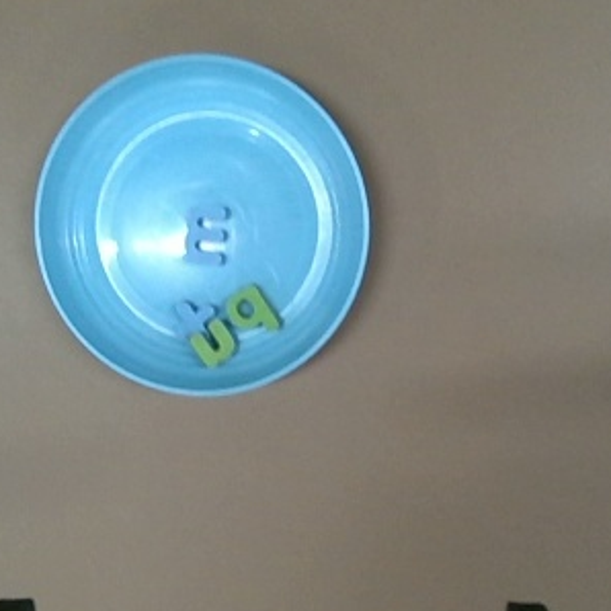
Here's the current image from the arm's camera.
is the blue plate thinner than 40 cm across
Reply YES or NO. YES
